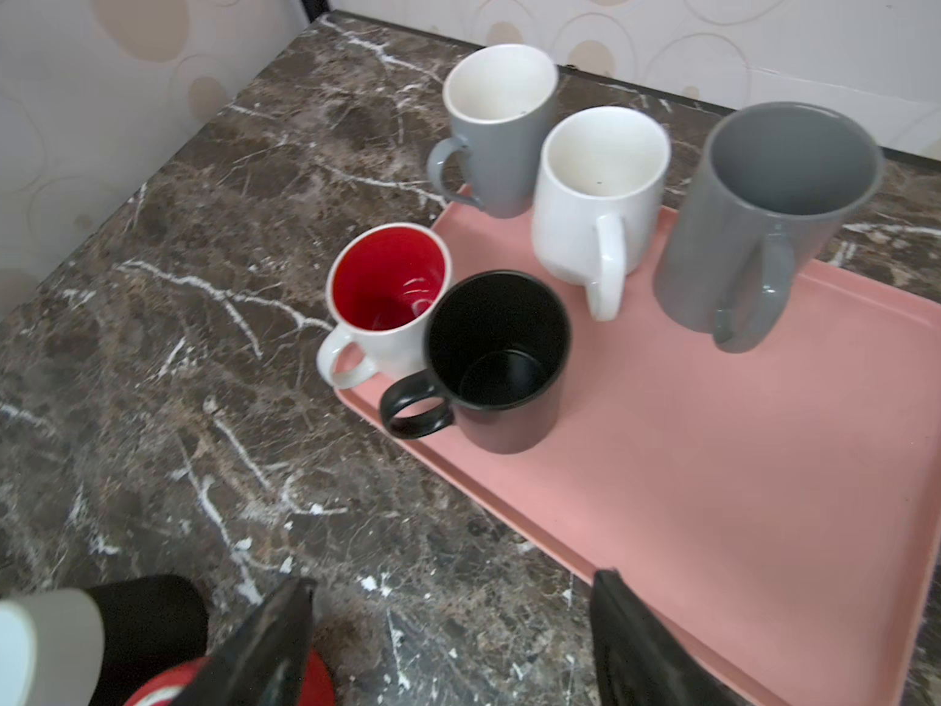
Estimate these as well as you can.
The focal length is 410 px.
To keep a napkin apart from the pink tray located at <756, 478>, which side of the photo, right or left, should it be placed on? left
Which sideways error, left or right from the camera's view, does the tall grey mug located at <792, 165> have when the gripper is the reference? right
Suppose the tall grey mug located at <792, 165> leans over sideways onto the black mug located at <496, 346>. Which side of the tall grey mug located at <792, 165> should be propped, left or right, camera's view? left
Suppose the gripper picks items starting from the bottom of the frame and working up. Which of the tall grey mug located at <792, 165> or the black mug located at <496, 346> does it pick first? the black mug
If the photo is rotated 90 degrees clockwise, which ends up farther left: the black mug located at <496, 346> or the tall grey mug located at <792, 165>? the black mug
